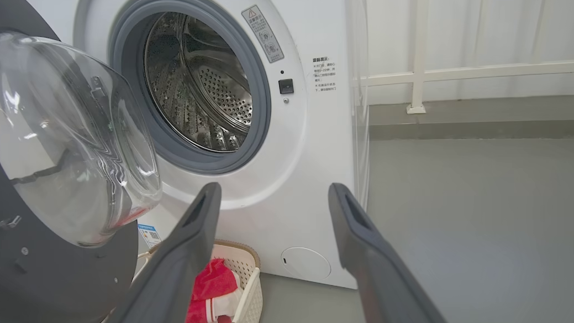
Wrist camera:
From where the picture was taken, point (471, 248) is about 0.659 meters away.
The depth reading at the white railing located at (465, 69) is 1.026 meters.
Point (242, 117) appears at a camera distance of 0.760 meters.
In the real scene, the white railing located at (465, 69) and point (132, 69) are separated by 1.113 meters, point to point.
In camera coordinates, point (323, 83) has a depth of 0.365 meters.
